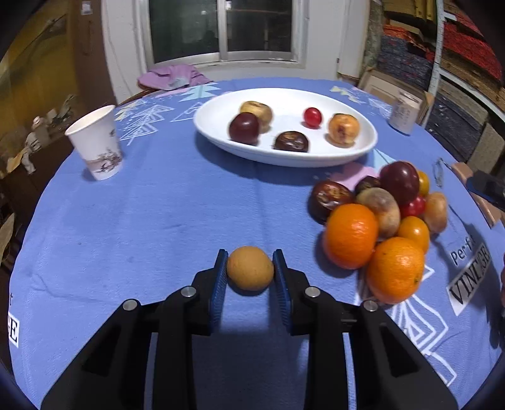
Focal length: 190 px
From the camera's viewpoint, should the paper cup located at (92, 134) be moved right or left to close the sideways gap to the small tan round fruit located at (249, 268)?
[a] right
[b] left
a

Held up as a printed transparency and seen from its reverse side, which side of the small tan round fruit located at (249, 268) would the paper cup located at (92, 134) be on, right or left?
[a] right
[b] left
a

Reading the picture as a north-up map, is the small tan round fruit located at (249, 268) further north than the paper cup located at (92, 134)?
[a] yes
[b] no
b

